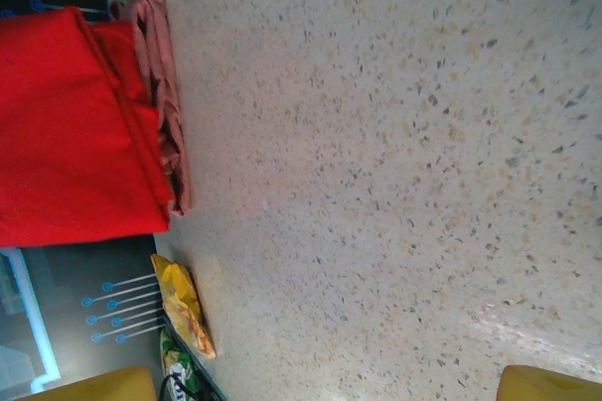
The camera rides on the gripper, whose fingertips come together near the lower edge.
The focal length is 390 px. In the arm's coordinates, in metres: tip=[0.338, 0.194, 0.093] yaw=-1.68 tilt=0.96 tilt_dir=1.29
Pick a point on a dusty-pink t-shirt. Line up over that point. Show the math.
Dusty-pink t-shirt: at (164, 89)
Going straight down, the gripper lands at: (514, 295)
Error right in the picture ≈ -0.372 m
Error up in the picture ≈ 0.090 m
Picture right, in the arm's axes = (cos(yaw), sin(yaw)) = (cos(-1.68), sin(-1.68)) = (-0.109, -0.994)
Picture up, in the arm's axes = (-sin(yaw), cos(yaw)) = (0.994, -0.109)
Move = error right * picture right + error up * picture up = -0.372 * (-0.109, -0.994) + 0.090 * (0.994, -0.109) = (0.130, 0.360) m
New position = tip + move = (0.338, 0.194) + (0.130, 0.360) = (0.468, 0.554) m
Distance to move = sqrt(0.130^2 + 0.360^2) = 0.383 m
Lined up before moving (within 0.02 m)? 0.383 >= 0.02, so no
